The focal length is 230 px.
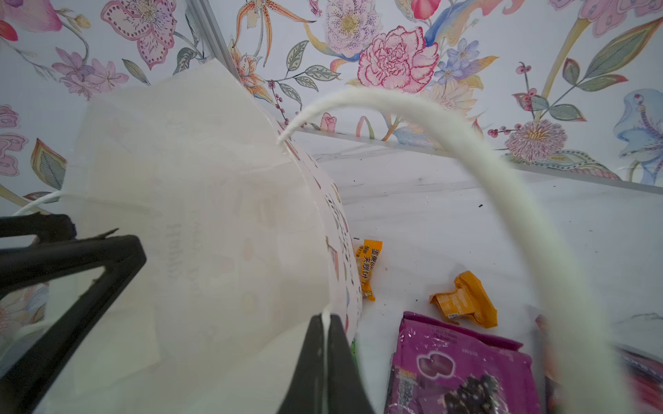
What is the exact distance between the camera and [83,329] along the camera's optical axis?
9.2 cm

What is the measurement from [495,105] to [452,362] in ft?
1.43

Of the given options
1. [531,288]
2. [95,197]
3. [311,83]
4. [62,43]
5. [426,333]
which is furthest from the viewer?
[311,83]

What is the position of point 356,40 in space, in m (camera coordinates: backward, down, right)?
(-0.474, -0.298, 0.070)

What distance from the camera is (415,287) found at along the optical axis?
0.36m

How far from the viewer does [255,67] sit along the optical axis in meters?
0.62

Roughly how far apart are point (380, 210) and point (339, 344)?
39.7cm

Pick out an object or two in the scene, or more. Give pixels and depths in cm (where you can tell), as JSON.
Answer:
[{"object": "cord handle", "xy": [448, 125]}, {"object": "purple grape pack", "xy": [459, 370], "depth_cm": 25.2}]

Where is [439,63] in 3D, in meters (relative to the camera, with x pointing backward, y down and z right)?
(-0.443, -0.236, 0.224)

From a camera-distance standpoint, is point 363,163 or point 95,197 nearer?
point 95,197

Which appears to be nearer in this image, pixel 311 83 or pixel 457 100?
pixel 457 100

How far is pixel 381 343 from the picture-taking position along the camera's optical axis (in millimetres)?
324

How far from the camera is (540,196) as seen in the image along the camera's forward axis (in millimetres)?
419

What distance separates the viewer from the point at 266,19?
0.52 meters

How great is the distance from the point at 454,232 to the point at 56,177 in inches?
27.69

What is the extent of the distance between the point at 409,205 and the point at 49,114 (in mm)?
642

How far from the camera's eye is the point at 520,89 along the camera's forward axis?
41.9 centimetres

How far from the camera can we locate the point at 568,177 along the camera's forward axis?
0.43 m
